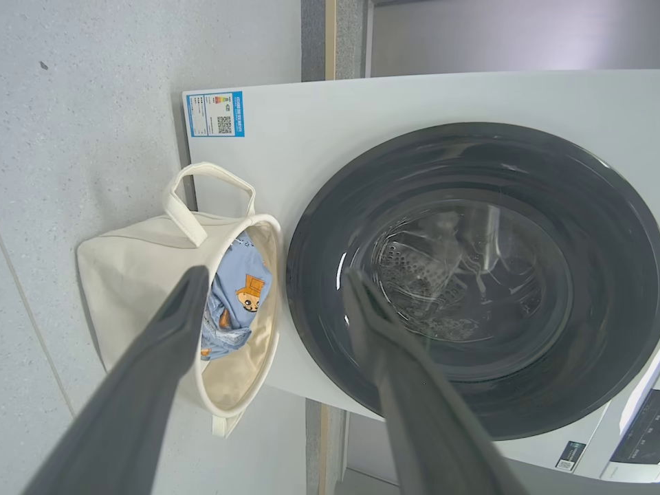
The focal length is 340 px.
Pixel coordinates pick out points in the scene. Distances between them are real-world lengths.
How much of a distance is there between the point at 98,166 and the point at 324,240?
332 millimetres

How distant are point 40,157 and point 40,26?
0.471ft

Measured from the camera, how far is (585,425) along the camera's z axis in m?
0.562

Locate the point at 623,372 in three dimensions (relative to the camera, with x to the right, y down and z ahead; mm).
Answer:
(371, 159, 466)

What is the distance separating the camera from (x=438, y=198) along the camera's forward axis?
1.594 ft

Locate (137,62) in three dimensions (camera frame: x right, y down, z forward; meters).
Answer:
(-0.279, -0.269, 0.450)

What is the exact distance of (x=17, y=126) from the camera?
31.0cm

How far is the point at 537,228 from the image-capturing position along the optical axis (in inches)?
18.76

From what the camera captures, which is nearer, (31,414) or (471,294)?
(31,414)

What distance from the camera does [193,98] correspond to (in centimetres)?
50.9

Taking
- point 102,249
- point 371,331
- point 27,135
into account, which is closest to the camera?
point 371,331

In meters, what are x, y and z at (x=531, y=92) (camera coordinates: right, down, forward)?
(0.231, -0.179, 0.412)

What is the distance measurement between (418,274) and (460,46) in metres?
0.818

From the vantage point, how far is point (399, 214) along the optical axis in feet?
1.683

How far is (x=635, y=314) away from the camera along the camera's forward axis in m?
0.444

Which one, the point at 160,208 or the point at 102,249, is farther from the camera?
the point at 160,208

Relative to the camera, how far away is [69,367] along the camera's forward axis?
1.352 feet

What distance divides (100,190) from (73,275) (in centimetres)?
11.8

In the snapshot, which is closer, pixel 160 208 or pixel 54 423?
pixel 54 423

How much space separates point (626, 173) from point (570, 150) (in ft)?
0.259

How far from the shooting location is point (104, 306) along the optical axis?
404 millimetres

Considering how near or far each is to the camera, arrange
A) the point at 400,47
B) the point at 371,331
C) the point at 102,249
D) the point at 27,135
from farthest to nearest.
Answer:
the point at 400,47 → the point at 102,249 → the point at 27,135 → the point at 371,331

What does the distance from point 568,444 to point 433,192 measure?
0.472 metres
